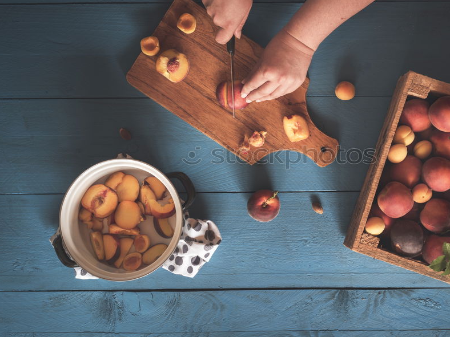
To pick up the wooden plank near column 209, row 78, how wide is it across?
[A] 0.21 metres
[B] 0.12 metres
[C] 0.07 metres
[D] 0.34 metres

A

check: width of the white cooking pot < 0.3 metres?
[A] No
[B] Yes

B

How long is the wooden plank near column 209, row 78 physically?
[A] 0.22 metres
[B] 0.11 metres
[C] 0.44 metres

C

